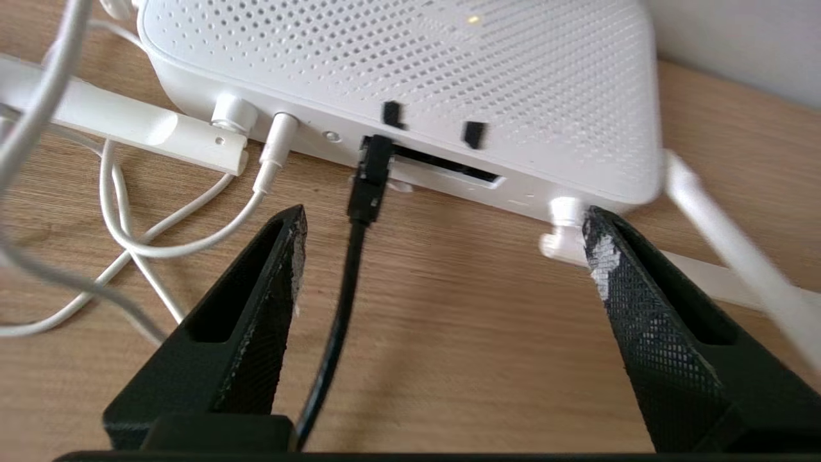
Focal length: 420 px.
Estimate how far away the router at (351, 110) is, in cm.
16.3
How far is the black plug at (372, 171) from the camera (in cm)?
13.7
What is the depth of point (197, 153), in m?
0.129
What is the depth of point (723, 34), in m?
0.236
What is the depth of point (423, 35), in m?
0.147
